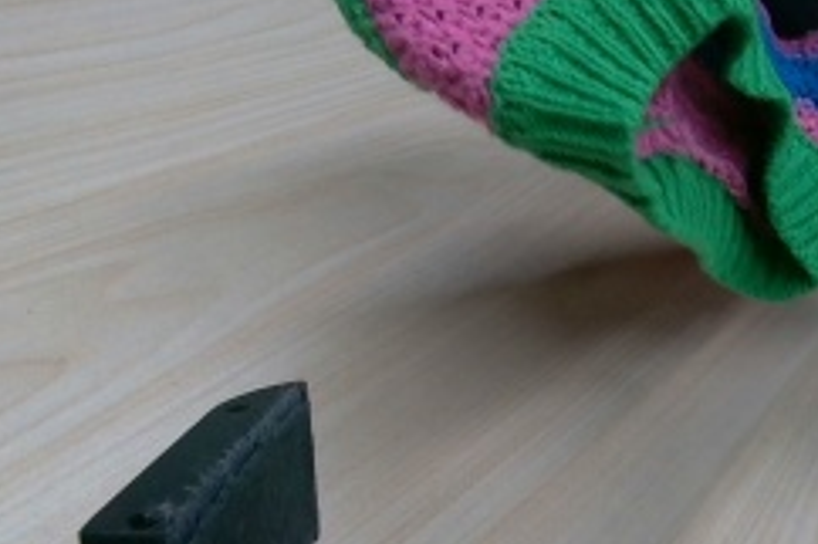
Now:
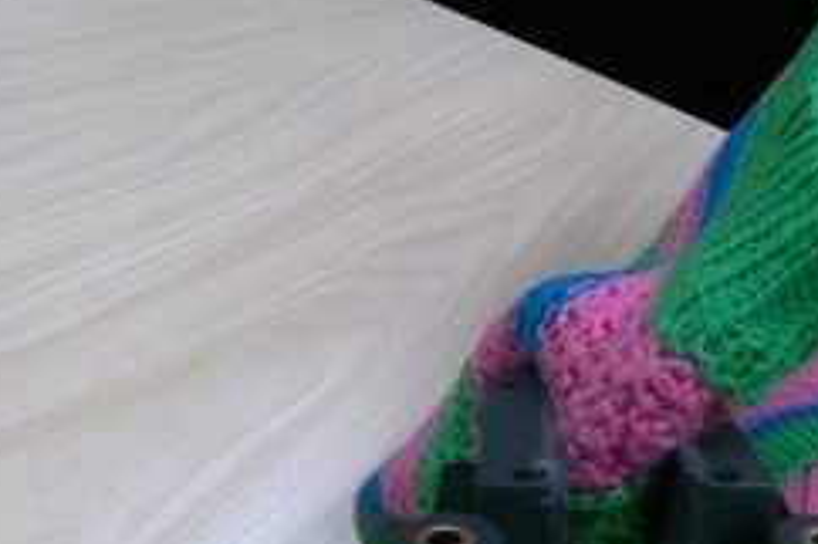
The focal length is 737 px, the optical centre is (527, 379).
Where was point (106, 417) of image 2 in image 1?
[246, 219]
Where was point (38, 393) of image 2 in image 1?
[199, 196]
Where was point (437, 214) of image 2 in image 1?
hidden
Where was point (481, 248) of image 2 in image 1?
hidden
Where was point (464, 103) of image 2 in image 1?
hidden
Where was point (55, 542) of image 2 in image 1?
[202, 296]
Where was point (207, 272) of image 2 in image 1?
[337, 125]
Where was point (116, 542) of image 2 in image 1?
[244, 303]
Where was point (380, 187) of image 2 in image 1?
hidden
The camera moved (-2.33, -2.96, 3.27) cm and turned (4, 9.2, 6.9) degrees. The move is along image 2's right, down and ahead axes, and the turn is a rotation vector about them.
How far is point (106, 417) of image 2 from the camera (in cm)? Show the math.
In image 1: (246, 219)
Lens distortion: small
Corrected for the turn = (246, 219) rotated by (-4, -9.2, -6.9) degrees = (89, 306)
Shift in y = 306 − 417 = -111 px
Pixels from centre = 306 − 379 = -73 px
Depth = (focal length × move down − pixels from centre × move ahead) ÷ shift = (737 × (-2.96) − (-73) × 3.27) ÷ (-111) = (-2181.52 − (-238.71)) ÷ (-111) = -1942.81 ÷ (-111) = 17.5 cm
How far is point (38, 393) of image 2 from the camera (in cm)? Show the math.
In image 1: (199, 196)
Lens distortion: small
Corrected for the turn = (199, 196) rotated by (-4, -9.2, -6.9) degrees = (32, 287)
Shift in y = 287 − 393 = -106 px
Pixels from centre = 287 − 379 = -92 px
Depth = (focal length × move down − pixels from centre × move ahead) ÷ shift = (737 × (-2.96) − (-92) × 3.27) ÷ (-106) = (-2181.52 − (-300.84)) ÷ (-106) = -1880.68 ÷ (-106) = 17.7 cm
